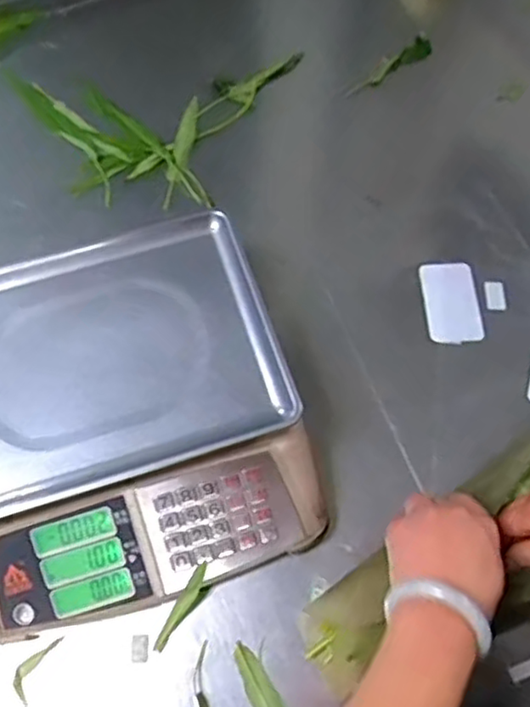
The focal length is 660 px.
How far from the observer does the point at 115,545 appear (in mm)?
598

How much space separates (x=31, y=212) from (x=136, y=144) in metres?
0.160

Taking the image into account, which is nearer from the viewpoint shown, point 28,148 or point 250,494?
point 250,494

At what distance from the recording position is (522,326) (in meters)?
0.786

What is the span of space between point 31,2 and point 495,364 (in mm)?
775

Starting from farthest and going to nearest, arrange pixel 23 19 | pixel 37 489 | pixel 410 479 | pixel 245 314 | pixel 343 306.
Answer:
pixel 23 19, pixel 343 306, pixel 410 479, pixel 245 314, pixel 37 489

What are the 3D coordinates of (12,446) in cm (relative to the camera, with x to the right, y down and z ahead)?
(-22.6, 8.3, 57.9)

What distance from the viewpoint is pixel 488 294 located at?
78.3 centimetres

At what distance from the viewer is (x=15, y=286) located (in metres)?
0.654

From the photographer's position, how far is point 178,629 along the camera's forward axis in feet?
2.011

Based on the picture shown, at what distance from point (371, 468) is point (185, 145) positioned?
0.457 m

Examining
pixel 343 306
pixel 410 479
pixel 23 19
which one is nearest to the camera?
pixel 410 479

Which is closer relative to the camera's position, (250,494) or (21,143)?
(250,494)

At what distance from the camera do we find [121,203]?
0.796 metres

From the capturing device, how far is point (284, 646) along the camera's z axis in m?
0.616

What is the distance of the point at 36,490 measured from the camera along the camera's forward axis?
56.5 cm

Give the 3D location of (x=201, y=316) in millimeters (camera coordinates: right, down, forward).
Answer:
(-62, -37, 637)

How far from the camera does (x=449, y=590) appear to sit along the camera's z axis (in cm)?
45.8

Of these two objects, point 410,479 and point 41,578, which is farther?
point 410,479

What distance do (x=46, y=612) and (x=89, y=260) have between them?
342 millimetres

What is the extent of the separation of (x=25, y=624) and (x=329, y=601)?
27.3cm

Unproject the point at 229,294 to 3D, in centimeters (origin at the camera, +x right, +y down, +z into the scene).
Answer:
(-3.5, -5.7, 63.9)

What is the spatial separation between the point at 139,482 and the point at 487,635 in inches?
12.10
